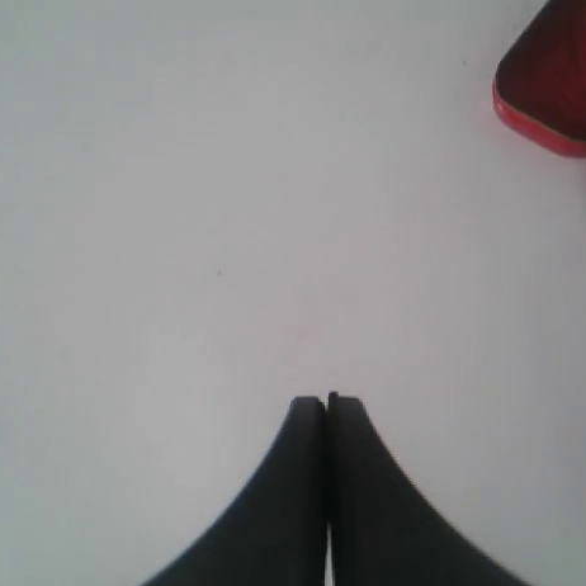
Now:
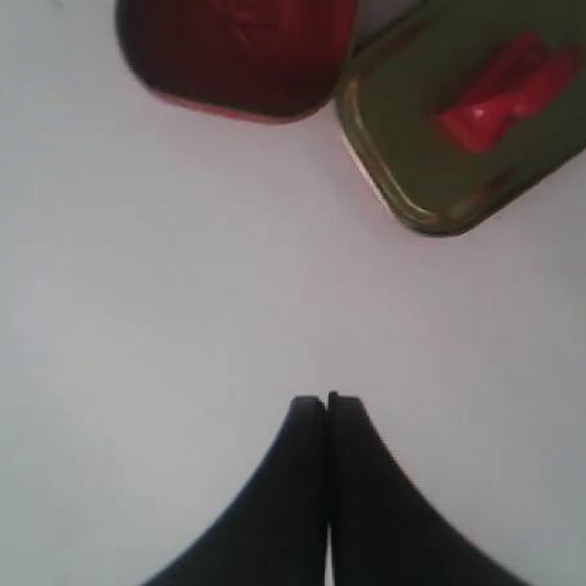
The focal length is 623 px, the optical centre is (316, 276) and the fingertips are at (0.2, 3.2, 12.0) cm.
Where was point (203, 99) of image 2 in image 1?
[529, 112]
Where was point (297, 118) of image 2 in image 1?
[581, 148]
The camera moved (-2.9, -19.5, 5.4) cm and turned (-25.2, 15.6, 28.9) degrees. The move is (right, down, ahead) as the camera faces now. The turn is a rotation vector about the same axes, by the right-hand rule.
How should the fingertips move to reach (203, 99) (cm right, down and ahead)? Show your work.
Match in image 1: (529, 112)
Lens distortion: small
With the camera's turn undone = (529, 112) rotated by (25.2, -15.6, -28.9) degrees = (180, -287)
Disparity in y = -287 - 99 = -386 px
Pixels from centre = -287 - 276 = -563 px
Depth = (focal length * move down - pixels from centre * move ahead) / disparity = (623 * (-19.5) - (-563) * 5.4) / (-386) = (-12148.5 - (-3040.2)) / (-386) = -9108.3 / (-386) = 23.6 cm
Right of the camera = (x - centre x) * depth / focal length = (203 - 316) * 23.6 / 623 = -4.3 cm
Down from the camera = (y - centre y) * depth / focal length = (99 - 276) * 23.6 / 623 = -6.7 cm
Offset = (right, down, depth) - fingertips = (-4.3, -6.7, 23.6) - (0.2, 3.2, 12.0) = (-4.5, -9.9, 11.6) cm
Is that point where the fingertips would close? no
